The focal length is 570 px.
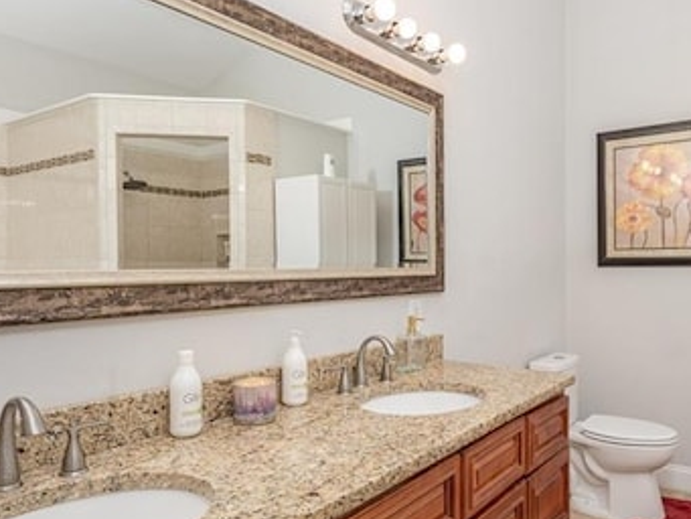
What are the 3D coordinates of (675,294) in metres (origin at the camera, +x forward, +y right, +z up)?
(2.74, 1.72, -0.18)

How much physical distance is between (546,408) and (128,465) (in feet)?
3.67

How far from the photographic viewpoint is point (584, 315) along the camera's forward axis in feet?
10.00

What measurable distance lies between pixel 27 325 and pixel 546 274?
2442 mm

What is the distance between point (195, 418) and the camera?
1.24 m

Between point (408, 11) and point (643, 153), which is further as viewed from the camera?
point (643, 153)

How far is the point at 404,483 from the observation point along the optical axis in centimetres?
107

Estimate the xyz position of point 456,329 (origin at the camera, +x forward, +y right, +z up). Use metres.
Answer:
(2.23, 0.46, -0.28)

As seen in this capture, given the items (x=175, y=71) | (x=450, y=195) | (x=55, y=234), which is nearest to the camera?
(x=55, y=234)

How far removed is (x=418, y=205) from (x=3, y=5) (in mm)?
1302

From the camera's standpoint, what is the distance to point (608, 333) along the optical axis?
2.97 meters

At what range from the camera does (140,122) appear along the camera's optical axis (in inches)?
50.6

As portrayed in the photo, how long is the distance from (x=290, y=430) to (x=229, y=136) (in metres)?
0.72

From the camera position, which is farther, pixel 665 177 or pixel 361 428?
pixel 665 177

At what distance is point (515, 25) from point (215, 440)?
7.73 ft

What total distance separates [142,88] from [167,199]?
0.79 ft

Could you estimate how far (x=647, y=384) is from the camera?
2839 millimetres

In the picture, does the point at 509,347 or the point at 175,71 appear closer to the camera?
the point at 175,71

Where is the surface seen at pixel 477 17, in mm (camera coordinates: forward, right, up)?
(2378, 573, 1034)

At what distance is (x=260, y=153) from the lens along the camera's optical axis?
59.4 inches

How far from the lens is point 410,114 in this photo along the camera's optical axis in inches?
79.6

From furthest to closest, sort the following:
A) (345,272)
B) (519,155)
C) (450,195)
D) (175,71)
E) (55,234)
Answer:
1. (519,155)
2. (450,195)
3. (345,272)
4. (175,71)
5. (55,234)

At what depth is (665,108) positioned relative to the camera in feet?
9.12
